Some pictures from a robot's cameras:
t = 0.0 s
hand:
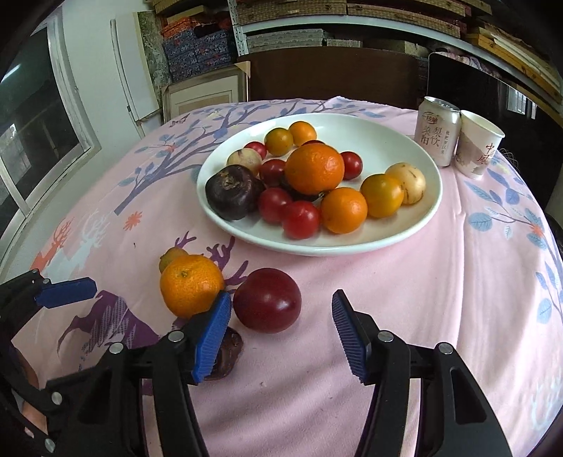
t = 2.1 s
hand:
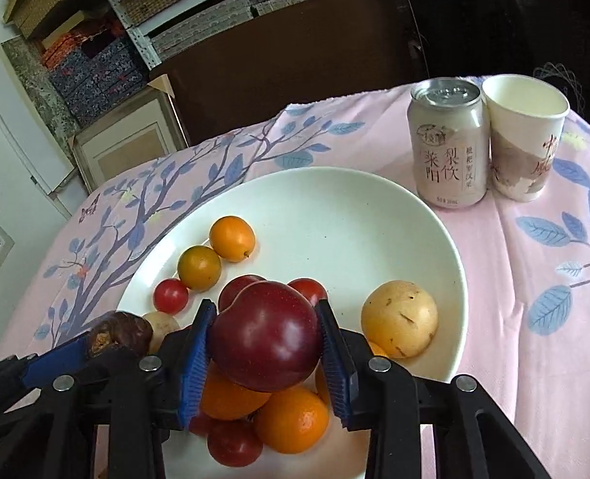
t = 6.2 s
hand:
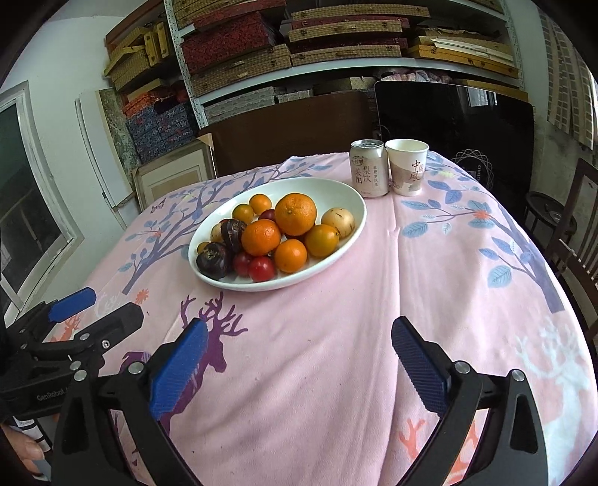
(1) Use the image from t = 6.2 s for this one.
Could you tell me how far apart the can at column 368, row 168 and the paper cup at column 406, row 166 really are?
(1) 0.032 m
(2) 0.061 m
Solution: (2)
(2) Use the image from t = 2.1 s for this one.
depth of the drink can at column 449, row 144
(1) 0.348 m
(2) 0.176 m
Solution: (2)
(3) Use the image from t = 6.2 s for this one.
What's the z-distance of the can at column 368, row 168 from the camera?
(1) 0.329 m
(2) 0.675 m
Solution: (1)
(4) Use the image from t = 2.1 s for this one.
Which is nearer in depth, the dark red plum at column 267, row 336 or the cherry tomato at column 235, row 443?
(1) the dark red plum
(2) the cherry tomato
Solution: (1)
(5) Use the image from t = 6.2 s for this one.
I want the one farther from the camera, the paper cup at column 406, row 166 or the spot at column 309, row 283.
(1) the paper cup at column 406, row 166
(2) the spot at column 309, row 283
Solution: (1)
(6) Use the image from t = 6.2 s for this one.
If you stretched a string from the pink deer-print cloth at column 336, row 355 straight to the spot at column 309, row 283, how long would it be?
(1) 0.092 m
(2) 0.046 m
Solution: (1)
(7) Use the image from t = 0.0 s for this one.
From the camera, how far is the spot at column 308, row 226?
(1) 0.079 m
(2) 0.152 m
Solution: (2)
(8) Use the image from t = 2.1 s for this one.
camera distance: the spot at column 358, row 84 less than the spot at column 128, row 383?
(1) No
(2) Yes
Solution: (1)
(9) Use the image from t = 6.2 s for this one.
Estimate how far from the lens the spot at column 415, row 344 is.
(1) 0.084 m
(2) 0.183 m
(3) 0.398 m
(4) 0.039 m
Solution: (1)
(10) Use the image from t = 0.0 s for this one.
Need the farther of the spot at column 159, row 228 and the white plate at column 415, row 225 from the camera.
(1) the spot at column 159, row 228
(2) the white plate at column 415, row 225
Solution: (1)
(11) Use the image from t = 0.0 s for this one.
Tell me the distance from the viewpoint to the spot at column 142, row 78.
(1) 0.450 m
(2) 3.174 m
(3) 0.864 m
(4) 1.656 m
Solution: (3)
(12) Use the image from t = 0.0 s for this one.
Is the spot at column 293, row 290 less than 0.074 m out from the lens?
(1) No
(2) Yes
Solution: (1)
